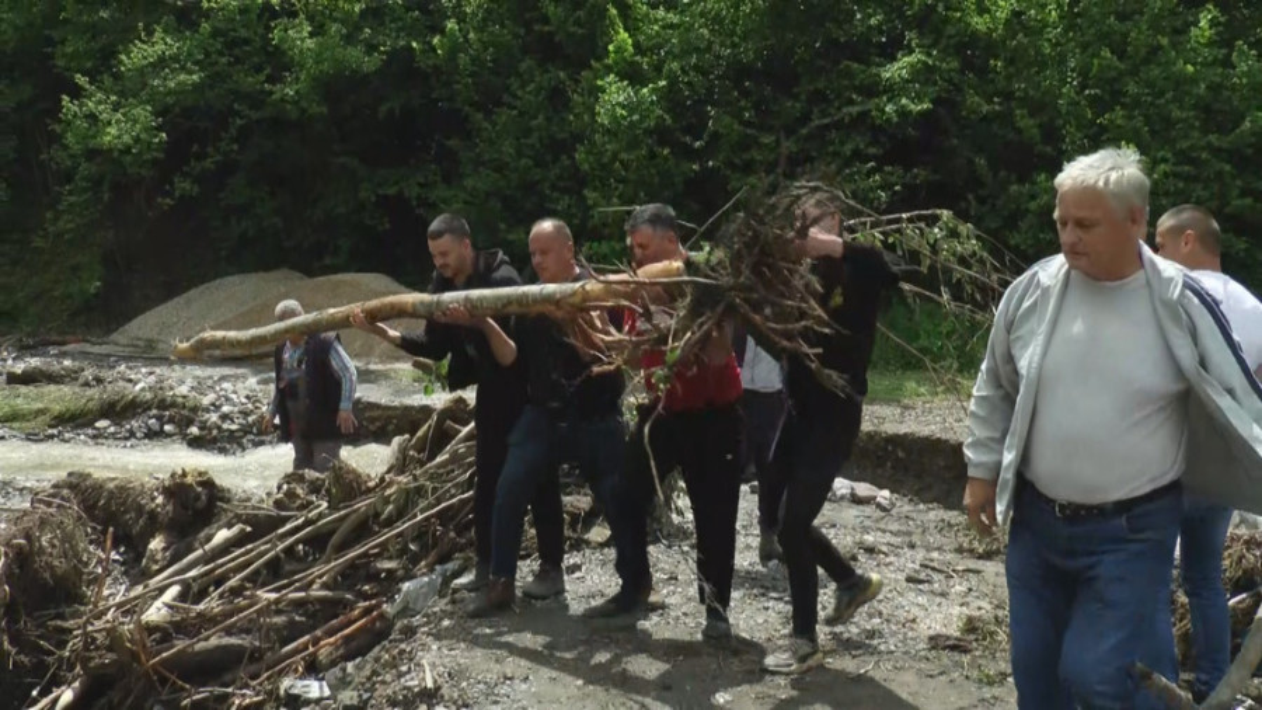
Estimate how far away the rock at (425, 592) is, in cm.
783.2
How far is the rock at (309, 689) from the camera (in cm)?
752.0
